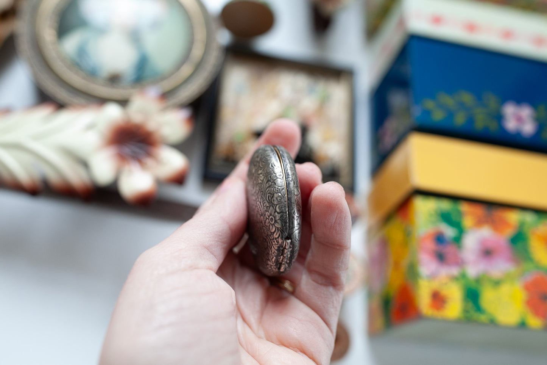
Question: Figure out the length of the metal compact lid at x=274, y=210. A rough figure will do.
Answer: 5 centimeters

